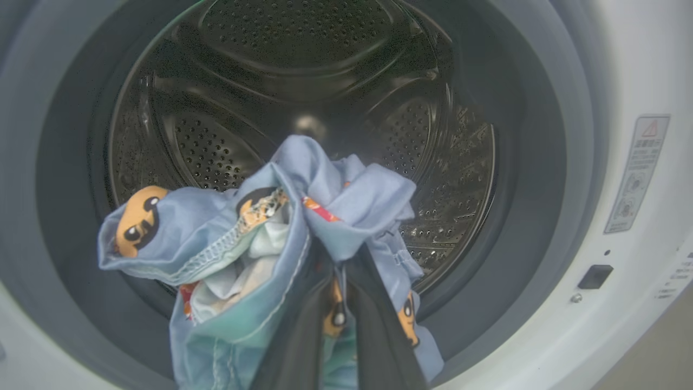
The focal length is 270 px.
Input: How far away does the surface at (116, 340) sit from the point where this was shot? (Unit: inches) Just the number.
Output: 5.9
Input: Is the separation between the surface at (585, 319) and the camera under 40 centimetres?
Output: yep
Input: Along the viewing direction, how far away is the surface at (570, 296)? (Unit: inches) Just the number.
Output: 7.0
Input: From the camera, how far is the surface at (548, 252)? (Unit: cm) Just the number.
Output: 16.5
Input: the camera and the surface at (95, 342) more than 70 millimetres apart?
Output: yep
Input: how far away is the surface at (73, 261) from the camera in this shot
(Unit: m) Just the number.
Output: 0.132
